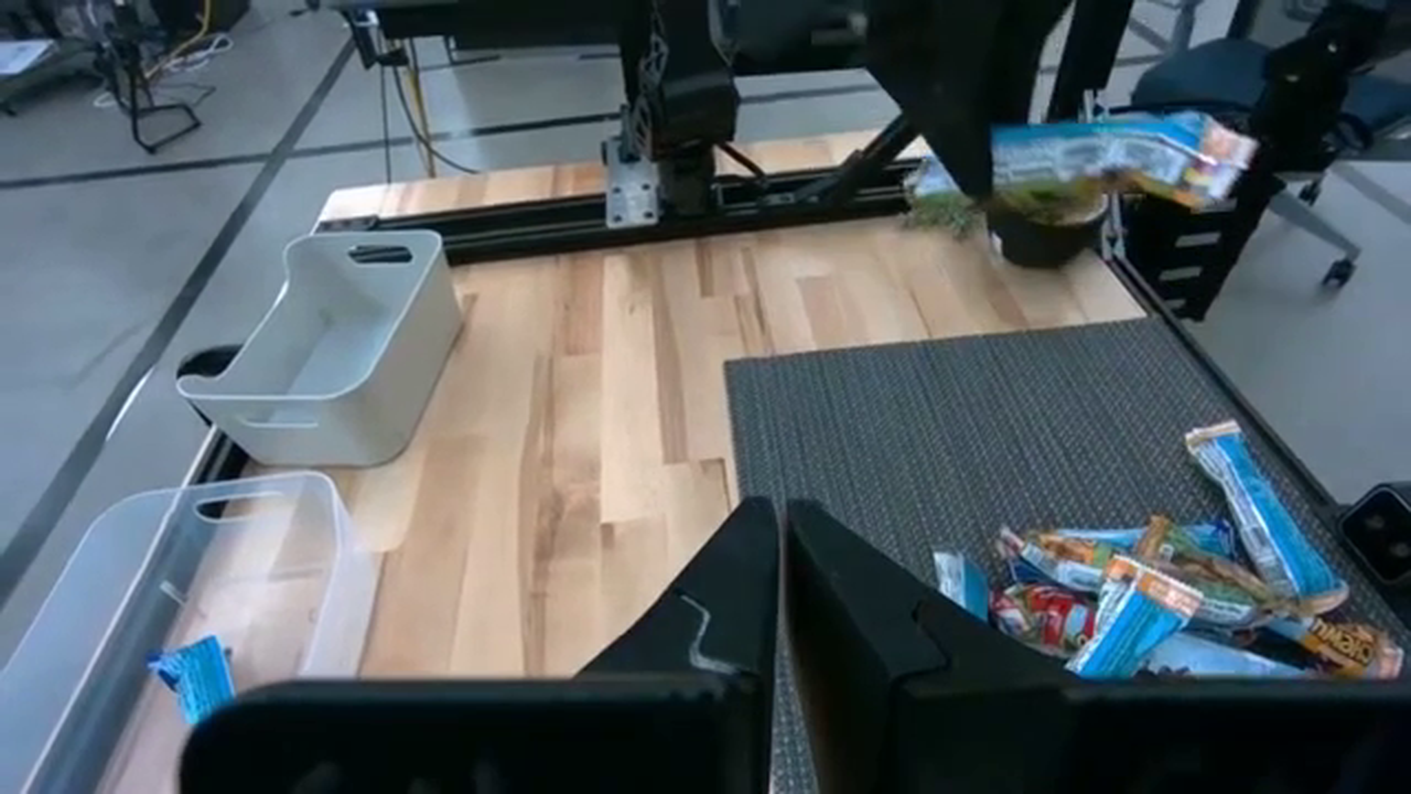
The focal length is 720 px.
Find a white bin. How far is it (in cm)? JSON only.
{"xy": [316, 400], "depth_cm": 46.6}
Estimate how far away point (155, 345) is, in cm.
199.4
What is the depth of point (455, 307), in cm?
61.1
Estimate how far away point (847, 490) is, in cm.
48.3
